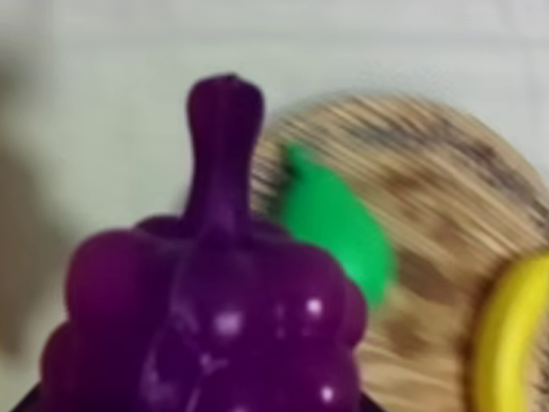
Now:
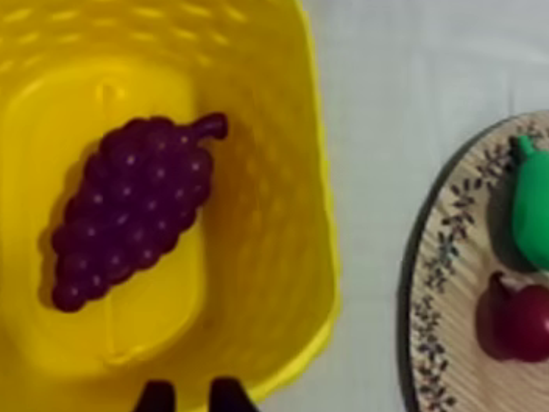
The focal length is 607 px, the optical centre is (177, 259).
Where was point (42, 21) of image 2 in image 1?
out of view
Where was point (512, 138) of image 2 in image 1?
[285, 148]
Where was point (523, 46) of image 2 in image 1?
[328, 10]
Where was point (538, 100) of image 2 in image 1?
[342, 83]
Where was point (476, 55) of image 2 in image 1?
[253, 35]
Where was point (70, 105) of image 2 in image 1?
out of view
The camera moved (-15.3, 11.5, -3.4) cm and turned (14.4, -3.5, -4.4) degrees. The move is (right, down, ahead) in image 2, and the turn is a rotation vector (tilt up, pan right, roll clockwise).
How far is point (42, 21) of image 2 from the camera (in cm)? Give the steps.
Same point in image 1: out of view, so can't triangulate
Depth by eye ~ 32.3 cm
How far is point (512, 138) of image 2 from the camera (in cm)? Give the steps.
Same point in image 1: (285, 148)
Lens distortion: too large to triangulate
Depth by eye ~ 38.0 cm
